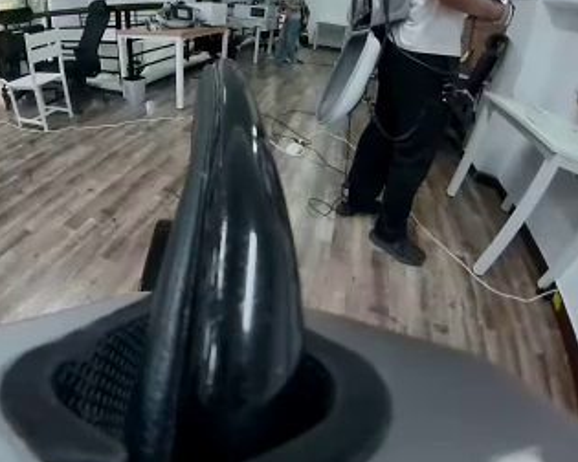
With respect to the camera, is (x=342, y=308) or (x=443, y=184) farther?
(x=443, y=184)

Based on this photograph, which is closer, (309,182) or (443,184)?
(309,182)

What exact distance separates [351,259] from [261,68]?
389.0cm

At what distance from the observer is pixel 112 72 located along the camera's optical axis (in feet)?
7.797

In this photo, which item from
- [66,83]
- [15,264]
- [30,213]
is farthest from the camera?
[66,83]

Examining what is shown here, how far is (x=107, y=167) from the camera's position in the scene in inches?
60.16

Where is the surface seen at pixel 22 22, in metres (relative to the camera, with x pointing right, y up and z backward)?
(-2.334, 1.819, -1.238)

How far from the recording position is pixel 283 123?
99.31 inches

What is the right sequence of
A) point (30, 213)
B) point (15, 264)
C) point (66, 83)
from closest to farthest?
point (15, 264)
point (30, 213)
point (66, 83)

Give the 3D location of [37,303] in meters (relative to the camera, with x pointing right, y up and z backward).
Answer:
(-0.971, -0.367, -0.842)

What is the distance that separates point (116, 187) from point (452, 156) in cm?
298.5

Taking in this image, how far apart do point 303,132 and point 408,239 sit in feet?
4.493

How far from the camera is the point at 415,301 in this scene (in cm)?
135.9

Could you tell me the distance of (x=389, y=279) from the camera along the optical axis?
142.3 centimetres

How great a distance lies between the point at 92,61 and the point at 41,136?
1.021 meters

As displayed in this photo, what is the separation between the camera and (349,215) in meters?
1.714

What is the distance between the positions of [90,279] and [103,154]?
109.7 cm

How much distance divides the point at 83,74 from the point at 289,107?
229.5cm

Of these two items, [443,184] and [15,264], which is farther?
[443,184]

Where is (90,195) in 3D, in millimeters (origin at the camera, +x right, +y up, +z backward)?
(-1139, 161, -1329)

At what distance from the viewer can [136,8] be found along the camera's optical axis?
2.061 metres

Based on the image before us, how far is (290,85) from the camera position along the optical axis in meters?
3.581

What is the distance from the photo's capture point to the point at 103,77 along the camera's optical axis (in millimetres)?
2444
